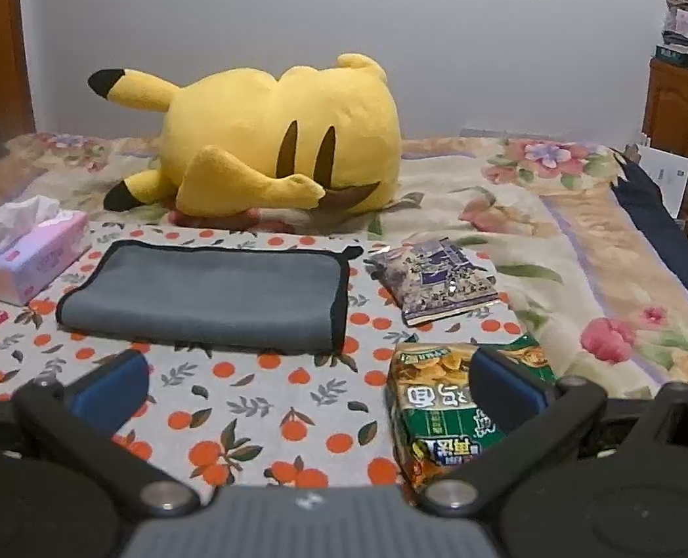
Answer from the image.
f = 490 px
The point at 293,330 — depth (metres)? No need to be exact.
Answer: The z-distance from the camera to the point at 293,330 is 0.45 meters.
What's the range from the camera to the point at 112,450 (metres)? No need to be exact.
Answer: By my estimate, the point at 112,450 is 0.07 meters from the camera.
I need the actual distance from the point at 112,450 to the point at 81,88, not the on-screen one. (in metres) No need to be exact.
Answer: The Euclidean distance from the point at 112,450 to the point at 81,88 measures 2.13 meters.
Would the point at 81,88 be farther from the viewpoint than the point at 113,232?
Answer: Yes.
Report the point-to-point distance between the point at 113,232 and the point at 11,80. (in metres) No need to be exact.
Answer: The distance of the point at 113,232 from the point at 11,80 is about 1.56 meters.
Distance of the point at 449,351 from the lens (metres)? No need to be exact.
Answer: The z-distance from the camera to the point at 449,351 is 0.40 meters.
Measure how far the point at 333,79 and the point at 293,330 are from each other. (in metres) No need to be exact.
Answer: The distance separating the point at 333,79 and the point at 293,330 is roughly 0.43 meters.
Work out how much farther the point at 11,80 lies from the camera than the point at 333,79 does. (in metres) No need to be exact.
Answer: Along the optical axis, the point at 11,80 is offset behind the point at 333,79 by 0.86 meters.
